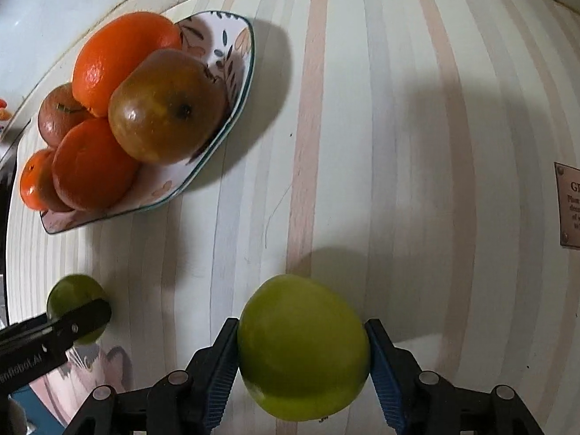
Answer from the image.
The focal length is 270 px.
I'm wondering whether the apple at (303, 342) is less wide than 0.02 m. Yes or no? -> No
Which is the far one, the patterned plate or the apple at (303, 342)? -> The patterned plate
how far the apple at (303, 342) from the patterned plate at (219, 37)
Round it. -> 0.19 m
